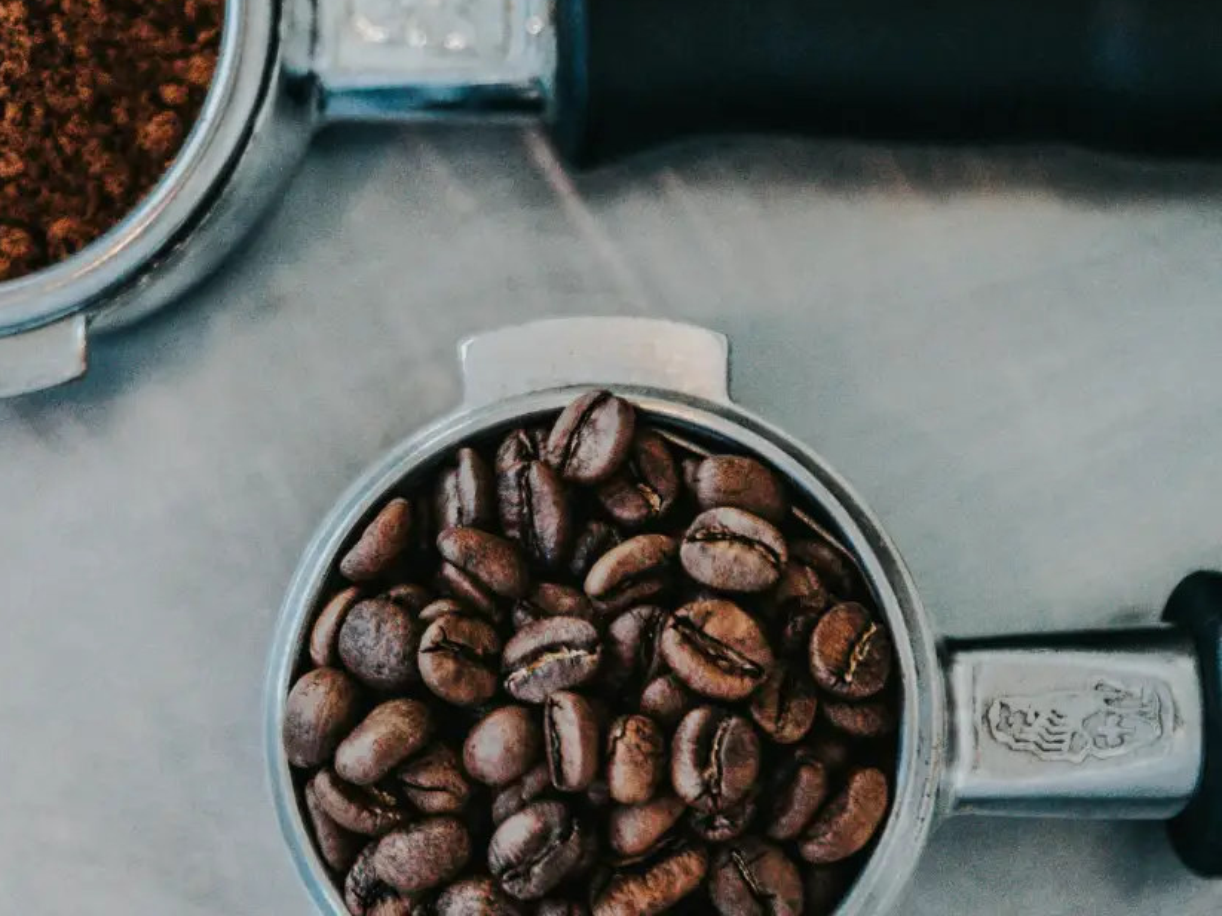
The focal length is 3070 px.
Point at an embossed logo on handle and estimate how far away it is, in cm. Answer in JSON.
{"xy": [1081, 722], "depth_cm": 31.2}
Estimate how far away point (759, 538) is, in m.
0.30
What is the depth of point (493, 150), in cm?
34.6
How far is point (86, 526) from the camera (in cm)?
34.5
